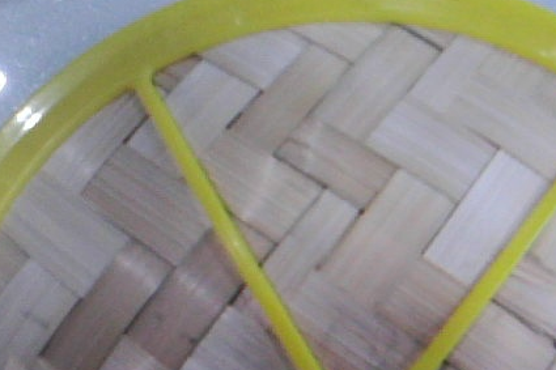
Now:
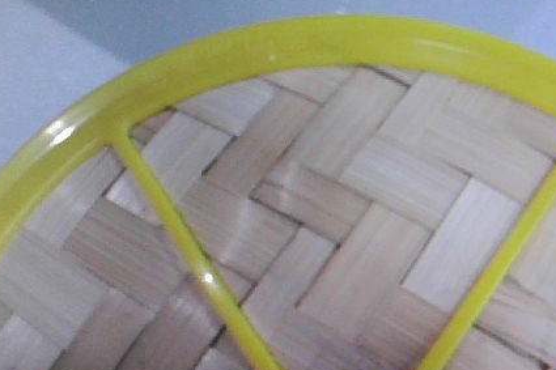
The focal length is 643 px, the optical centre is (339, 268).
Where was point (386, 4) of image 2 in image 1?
out of view
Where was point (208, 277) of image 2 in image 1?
moved
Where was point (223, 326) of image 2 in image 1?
moved
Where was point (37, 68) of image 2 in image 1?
out of view
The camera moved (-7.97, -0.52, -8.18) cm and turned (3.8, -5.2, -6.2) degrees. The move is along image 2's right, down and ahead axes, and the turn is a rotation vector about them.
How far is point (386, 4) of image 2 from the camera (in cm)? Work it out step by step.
Same point in image 1: out of view, so can't triangulate
Estimated depth ≈ 27.5 cm
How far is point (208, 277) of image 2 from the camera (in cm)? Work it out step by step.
Same point in image 1: it moved, so can't triangulate
Estimated depth ≈ 15.5 cm
